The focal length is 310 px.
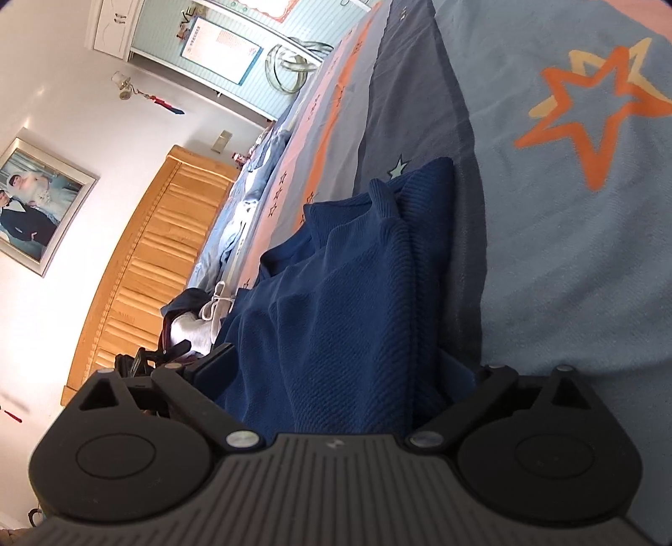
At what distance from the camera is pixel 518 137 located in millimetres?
173

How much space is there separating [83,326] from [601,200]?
1837 millimetres

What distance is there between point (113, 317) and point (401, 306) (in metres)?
1.681

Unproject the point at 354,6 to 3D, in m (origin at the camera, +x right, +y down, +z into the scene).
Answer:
(0.122, -1.788, 1.534)

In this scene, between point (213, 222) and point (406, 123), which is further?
point (213, 222)

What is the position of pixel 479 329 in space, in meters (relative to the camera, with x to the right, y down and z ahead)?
(0.075, 0.030, 0.152)

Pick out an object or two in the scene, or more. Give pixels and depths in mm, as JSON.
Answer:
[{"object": "wooden headboard", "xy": [156, 261], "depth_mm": 1533}]

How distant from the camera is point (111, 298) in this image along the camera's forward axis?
1339mm

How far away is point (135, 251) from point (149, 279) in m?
0.194

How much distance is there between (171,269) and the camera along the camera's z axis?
1562 millimetres

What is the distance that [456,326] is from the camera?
16.3cm

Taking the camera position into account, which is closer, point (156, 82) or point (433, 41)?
point (433, 41)

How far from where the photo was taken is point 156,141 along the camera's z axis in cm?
186.9

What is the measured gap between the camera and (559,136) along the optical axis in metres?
0.143

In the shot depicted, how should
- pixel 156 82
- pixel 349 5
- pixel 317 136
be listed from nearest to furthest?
pixel 317 136 → pixel 349 5 → pixel 156 82

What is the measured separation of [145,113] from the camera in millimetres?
1860

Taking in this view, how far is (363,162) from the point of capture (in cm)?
37.0

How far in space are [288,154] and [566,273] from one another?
2.601ft
